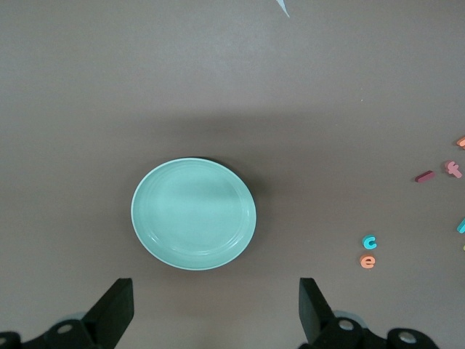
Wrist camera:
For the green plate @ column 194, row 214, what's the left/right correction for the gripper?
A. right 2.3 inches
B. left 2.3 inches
B
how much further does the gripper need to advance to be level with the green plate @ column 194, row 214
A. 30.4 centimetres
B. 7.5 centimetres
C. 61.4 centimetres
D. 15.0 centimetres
A
